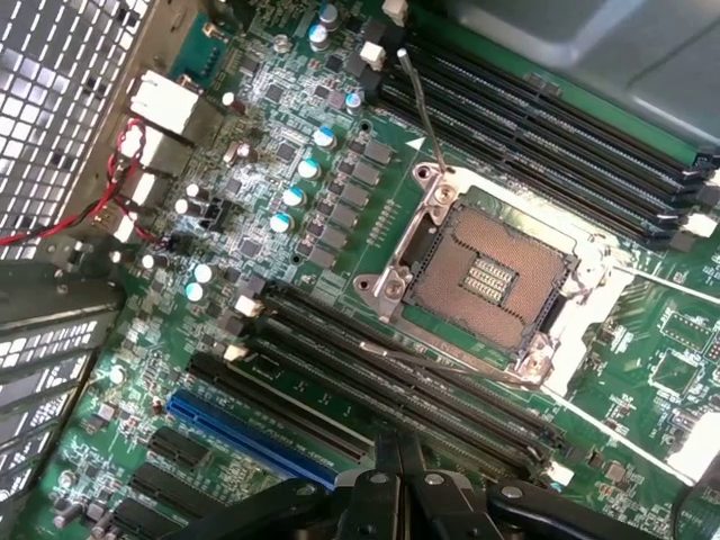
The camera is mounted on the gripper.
Is the claim 'the motherboard at (511, 304) is not on the left side of the photo' correct? Answer: yes
Swinging the camera left or right: which one points it more away from the motherboard at (511, 304)? Answer: left
